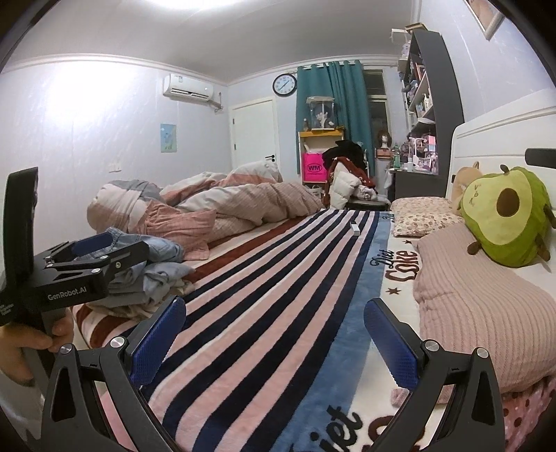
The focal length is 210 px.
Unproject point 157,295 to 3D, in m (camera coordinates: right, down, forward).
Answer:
(-0.247, 0.126, 0.394)

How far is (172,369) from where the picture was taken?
0.912 feet

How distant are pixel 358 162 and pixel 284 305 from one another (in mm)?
2041

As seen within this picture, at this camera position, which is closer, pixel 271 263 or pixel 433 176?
pixel 271 263

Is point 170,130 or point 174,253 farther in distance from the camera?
point 170,130

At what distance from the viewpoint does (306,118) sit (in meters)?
2.78

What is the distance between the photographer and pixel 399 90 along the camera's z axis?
6.932ft

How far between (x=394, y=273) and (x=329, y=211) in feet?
2.80

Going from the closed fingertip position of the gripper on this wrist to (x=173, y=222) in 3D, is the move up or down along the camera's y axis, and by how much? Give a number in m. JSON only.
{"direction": "up", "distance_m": 0.086}

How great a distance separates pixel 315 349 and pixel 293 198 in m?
0.91

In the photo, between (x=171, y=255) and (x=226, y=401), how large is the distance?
38.3 cm

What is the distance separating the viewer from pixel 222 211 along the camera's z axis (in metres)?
0.94

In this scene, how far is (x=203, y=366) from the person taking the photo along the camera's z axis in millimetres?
292

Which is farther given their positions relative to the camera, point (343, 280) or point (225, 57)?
point (225, 57)

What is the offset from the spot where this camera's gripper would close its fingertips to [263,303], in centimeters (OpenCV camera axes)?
(-2.5, 11.8, 34.9)

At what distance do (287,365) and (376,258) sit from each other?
0.50m

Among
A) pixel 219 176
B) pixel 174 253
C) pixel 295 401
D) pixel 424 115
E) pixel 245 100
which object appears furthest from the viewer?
pixel 245 100

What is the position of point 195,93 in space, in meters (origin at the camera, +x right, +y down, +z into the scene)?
(-1.190, -2.189, 2.577)

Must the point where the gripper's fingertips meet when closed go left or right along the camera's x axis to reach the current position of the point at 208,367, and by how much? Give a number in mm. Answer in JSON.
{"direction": "left", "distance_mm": 107}

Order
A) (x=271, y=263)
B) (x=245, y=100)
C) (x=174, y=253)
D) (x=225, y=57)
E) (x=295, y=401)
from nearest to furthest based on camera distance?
(x=295, y=401) < (x=174, y=253) < (x=271, y=263) < (x=225, y=57) < (x=245, y=100)

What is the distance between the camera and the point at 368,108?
2.38 meters

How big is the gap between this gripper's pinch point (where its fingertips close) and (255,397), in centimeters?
21.9

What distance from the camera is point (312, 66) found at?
2.47 metres

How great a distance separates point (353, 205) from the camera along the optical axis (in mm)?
1958

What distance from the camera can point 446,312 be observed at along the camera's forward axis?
265mm

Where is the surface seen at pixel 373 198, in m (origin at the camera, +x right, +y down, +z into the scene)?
(0.979, -0.368, 1.905)

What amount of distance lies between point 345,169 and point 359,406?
2.10m
